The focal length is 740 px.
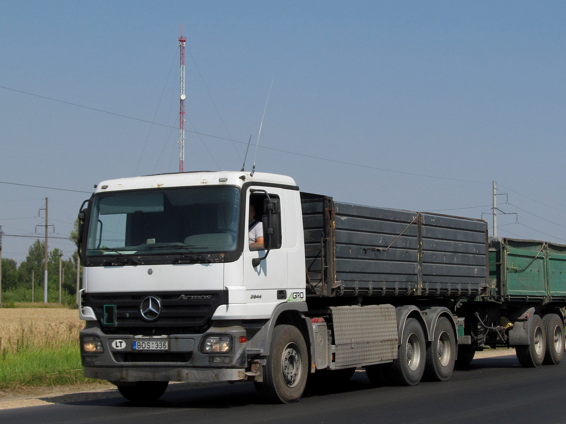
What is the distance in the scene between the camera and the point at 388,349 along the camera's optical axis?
37.7 feet

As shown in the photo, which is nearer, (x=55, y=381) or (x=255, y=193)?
(x=255, y=193)

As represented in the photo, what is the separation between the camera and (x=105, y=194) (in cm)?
961

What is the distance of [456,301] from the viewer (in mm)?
14045

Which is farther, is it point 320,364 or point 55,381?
point 55,381

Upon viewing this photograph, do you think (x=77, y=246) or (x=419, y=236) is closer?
(x=77, y=246)

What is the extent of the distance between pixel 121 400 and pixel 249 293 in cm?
293

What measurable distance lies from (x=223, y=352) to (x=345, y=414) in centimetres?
159

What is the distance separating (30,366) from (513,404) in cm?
775

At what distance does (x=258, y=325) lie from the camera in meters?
8.99

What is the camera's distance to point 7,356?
1294cm

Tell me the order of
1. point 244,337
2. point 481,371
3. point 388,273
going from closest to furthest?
point 244,337 < point 388,273 < point 481,371

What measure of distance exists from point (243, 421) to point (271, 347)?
4.06 feet

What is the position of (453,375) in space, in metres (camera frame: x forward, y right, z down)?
(14.28, 3.30, 3.16)

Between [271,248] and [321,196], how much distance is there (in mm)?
1685

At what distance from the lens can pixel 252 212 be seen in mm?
9205

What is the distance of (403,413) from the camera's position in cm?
873

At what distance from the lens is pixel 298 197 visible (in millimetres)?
10140

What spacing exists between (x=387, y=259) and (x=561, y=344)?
24.9 feet

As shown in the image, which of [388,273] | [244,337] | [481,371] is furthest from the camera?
[481,371]

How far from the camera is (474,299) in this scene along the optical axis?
1457 centimetres

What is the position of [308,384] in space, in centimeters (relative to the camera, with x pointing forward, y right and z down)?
(1243, 44, 290)

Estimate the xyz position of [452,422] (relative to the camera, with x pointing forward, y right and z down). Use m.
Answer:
(8.04, 1.84, 2.29)
